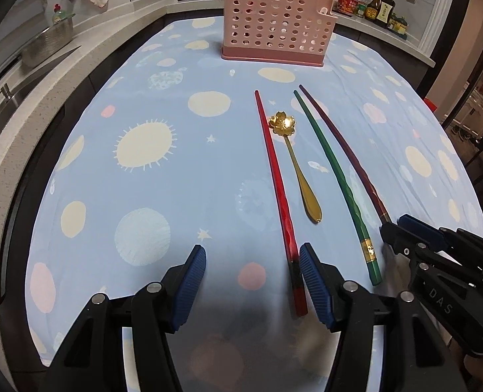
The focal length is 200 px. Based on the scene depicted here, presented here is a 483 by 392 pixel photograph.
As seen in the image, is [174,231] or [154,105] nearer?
[174,231]

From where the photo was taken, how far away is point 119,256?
5.12 inches

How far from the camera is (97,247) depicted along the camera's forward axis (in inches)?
5.16

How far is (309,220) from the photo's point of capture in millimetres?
151

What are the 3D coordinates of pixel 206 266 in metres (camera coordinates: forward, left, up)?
(0.130, 0.024, -0.047)

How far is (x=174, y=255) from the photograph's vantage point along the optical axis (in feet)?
0.44

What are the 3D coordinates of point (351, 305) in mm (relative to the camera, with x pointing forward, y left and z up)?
(61, -42, -42)

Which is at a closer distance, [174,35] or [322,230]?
[322,230]

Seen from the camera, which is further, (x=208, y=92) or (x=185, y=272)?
(x=208, y=92)

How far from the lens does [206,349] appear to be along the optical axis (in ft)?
0.34

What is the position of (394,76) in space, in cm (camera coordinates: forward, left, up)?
(34.2, -38.7, 30.6)

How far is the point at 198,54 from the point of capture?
280 millimetres

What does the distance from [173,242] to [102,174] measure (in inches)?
4.08

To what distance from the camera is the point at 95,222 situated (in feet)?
0.46

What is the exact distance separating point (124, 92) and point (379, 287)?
1.198 ft

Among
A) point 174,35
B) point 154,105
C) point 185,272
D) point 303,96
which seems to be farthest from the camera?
point 174,35

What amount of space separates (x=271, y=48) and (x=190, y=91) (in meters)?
0.16

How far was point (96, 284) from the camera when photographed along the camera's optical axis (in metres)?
0.12

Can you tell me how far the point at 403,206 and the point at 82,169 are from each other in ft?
1.10

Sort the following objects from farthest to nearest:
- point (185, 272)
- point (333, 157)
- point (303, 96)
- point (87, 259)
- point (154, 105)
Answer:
point (303, 96)
point (154, 105)
point (333, 157)
point (87, 259)
point (185, 272)

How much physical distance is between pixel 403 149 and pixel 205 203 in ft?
0.84

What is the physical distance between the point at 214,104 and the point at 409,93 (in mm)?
444

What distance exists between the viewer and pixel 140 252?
13.3cm
